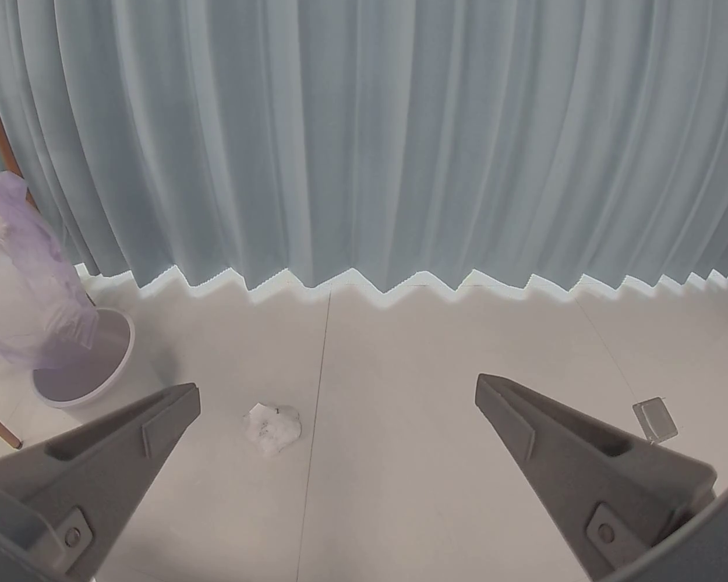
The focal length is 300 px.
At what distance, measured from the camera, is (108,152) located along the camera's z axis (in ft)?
1.846

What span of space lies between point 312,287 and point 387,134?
1.539 ft

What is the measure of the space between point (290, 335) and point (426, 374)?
0.339m

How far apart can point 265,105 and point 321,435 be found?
0.714 meters

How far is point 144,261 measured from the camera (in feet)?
2.581

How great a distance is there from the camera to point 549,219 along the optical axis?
694mm

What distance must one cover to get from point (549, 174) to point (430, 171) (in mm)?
300

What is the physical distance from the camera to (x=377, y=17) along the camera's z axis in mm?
427

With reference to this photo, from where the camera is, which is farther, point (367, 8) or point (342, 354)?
point (342, 354)

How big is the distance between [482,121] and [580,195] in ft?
1.134

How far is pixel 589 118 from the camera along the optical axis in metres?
0.516

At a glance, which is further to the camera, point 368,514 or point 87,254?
point 87,254

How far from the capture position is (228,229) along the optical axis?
2.574 feet

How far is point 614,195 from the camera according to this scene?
63.3 centimetres

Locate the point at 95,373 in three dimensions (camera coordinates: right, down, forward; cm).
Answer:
(-57.5, 20.6, 51.0)

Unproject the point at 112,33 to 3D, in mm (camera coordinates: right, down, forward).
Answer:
(-604, -594, 402)

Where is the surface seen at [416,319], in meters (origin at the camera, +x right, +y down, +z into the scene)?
(0.134, 0.076, 0.784)

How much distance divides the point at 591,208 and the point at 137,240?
1285 mm

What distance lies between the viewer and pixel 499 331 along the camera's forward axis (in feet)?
2.450

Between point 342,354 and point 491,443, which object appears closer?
point 491,443

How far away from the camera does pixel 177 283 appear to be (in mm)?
868
